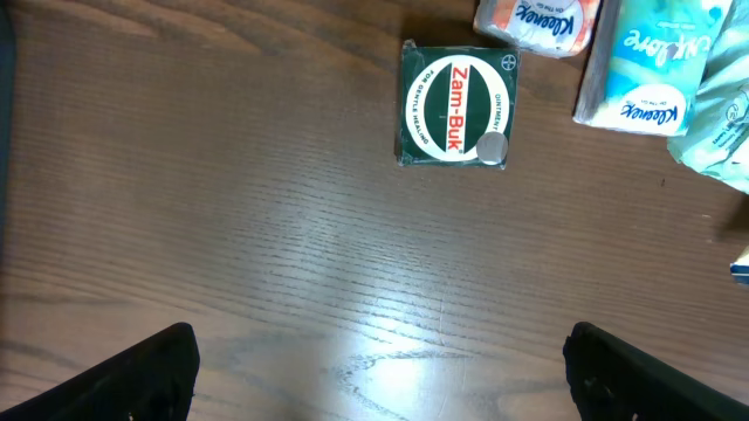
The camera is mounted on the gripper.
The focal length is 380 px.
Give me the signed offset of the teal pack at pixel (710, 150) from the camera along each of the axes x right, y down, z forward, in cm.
17.7, -3.2, 19.9

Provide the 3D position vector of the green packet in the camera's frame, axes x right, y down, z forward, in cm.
4.3, -6.5, 20.0

